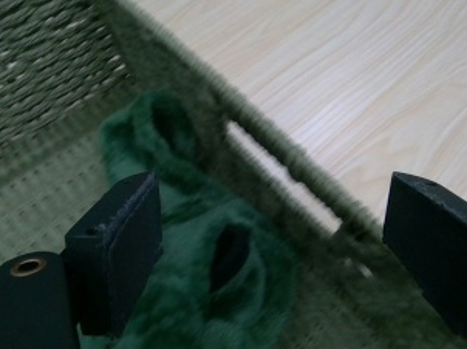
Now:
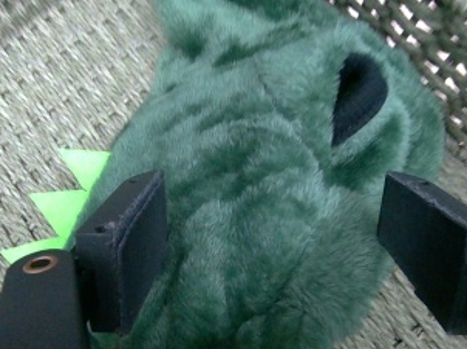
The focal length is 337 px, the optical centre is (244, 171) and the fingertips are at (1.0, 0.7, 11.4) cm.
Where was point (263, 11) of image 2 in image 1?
[179, 187]
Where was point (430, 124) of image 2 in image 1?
[284, 268]
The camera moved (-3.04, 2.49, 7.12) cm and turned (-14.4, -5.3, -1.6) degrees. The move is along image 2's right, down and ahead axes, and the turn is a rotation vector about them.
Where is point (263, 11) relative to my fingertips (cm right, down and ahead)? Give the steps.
Same point in image 1: (179, 187)
Lens distortion: small
With the camera's turn undone = (179, 187) rotated by (14.4, 5.3, 1.6) degrees = (211, 100)
Parallax in y = 100 - 11 = 89 px
Pixels from centre = 100 - 171 = -71 px
Depth = (focal length * move down - pixels from centre * move ahead) / parallax = (337 * 2.49 - (-71) * 7.12) / 89 = (839.13 - (-505.52)) / 89 = 1344.65 / 89 = 15.1 cm
Right of the camera = (x - centre x) * depth / focal length = (263 - 244) * 15.1 / 337 = 0.9 cm
Down from the camera = (y - centre y) * depth / focal length = (11 - 171) * 15.1 / 337 = -7.2 cm
Offset = (right, down, depth) - fingertips = (0.9, -7.2, 15.1) - (1.0, 0.7, 11.4) = (-0.1, -7.9, 3.7) cm
Between the fingers? no
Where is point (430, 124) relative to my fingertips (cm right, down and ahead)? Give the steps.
Same point in image 1: (284, 268)
Lens distortion: small
With the camera's turn undone = (284, 268) rotated by (14.4, 5.3, 1.6) degrees = (312, 183)
Parallax in x = 312 - 430 = -118 px
Pixels from centre = 312 - 244 = 68 px
Depth = (focal length * move right - pixels from centre * move ahead) / parallax = (337 * (-3.04) - 68 * 7.12) / (-118) = (-1024.48 - 484.16) / (-118) = -1508.64 / (-118) = 12.8 cm
Right of the camera = (x - centre x) * depth / focal length = (430 - 244) * 12.8 / 337 = 7.1 cm
Down from the camera = (y - centre y) * depth / focal length = (124 - 171) * 12.8 / 337 = -1.8 cm
Offset = (right, down, depth) - fingertips = (7.1, -1.8, 12.8) - (1.0, 0.7, 11.4) = (6.1, -2.5, 1.4) cm
Between the fingers? no
